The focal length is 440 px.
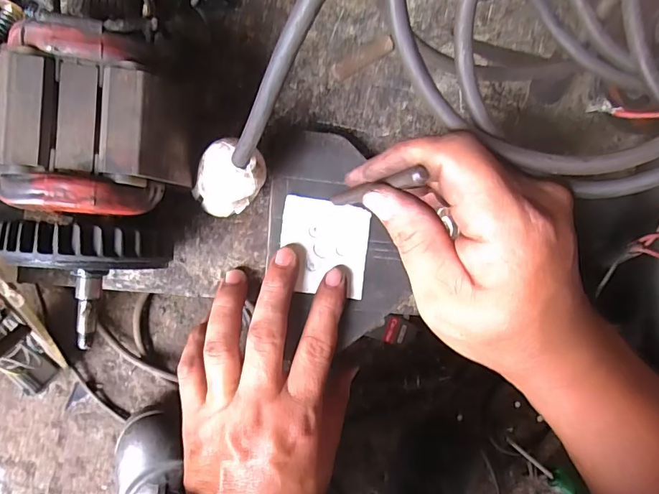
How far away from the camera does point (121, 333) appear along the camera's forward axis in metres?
0.55

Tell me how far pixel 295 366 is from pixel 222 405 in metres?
0.05

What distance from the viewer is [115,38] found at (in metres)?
0.19

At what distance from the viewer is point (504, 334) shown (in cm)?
18.7

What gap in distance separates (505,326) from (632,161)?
0.09 metres

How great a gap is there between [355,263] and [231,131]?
11.6cm

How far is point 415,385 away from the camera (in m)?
0.60

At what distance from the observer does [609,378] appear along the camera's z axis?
200 millimetres

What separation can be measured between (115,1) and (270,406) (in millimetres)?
224

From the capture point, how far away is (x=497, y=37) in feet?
1.03

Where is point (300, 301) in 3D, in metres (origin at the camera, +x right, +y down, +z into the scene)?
(-0.018, 0.034, 0.275)

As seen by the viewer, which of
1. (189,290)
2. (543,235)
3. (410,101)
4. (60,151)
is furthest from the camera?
(410,101)

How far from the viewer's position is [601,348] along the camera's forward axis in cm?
20.1

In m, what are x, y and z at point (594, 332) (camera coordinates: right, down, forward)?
(0.120, 0.039, 0.199)

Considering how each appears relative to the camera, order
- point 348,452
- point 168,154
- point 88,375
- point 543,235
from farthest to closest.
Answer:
point 348,452, point 88,375, point 168,154, point 543,235

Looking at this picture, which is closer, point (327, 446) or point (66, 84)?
point (66, 84)

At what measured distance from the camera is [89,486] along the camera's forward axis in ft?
1.78

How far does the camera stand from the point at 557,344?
19.0 cm

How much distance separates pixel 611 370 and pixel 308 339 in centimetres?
15.2

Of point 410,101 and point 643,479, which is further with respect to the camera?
point 410,101

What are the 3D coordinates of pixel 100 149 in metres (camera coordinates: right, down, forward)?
(-0.101, -0.043, 0.194)

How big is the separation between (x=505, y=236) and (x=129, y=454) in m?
0.51

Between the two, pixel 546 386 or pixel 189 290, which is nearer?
pixel 546 386
